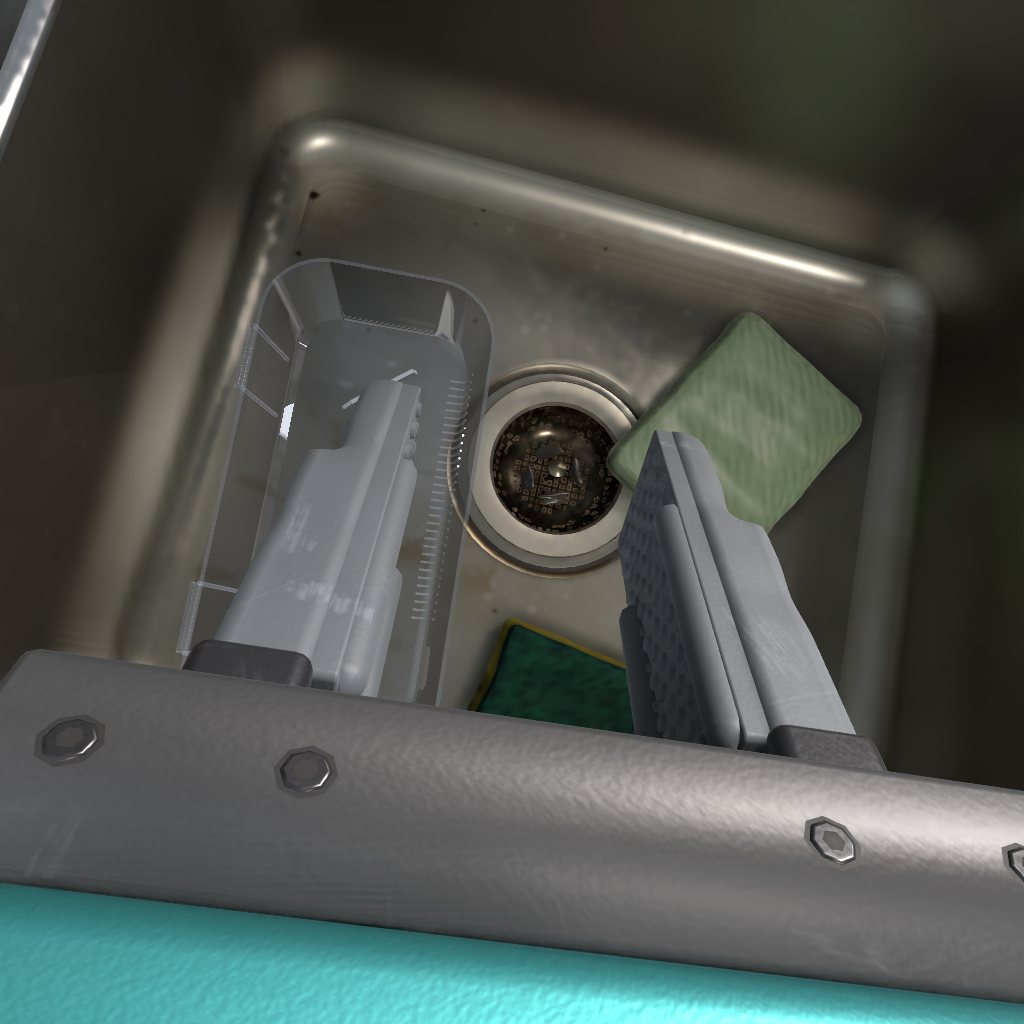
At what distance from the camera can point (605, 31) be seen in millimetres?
321

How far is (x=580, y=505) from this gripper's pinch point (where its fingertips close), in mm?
271

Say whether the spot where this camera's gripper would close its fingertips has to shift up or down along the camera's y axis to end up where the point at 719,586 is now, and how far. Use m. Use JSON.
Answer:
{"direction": "down", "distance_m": 0.019}

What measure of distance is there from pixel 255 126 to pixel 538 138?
0.462 ft

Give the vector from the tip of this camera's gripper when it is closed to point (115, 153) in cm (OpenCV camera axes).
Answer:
(-13.9, -11.5, 11.0)

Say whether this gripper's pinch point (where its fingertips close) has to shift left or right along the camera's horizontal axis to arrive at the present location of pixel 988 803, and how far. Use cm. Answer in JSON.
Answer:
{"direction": "right", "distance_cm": 4.1}

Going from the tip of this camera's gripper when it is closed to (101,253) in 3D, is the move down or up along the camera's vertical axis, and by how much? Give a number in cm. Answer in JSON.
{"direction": "up", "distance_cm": 8.2}

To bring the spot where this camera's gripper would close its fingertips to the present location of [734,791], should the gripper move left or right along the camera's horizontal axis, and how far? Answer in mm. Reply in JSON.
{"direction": "right", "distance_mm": 16}

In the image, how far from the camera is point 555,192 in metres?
0.42

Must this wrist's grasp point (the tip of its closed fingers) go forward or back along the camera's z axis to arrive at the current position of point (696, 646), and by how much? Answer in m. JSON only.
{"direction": "back", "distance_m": 0.055}

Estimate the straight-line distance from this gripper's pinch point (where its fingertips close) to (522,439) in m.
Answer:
0.27

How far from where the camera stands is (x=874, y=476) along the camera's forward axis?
422 millimetres

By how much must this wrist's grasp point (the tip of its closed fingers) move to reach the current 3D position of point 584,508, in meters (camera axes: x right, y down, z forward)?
(0.037, 0.007, 0.268)

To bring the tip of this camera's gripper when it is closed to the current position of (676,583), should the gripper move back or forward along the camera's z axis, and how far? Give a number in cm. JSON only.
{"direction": "back", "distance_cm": 4.4}

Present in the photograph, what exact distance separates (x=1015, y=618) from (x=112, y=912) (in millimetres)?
366

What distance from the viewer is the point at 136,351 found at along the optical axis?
311 millimetres

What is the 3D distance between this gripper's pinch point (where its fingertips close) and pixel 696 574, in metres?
0.05

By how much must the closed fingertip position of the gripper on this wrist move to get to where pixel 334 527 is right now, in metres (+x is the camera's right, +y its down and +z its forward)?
(-0.026, 0.011, -0.052)

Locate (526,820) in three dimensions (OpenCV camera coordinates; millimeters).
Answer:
(1, 24, 60)

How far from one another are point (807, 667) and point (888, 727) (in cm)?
34.1
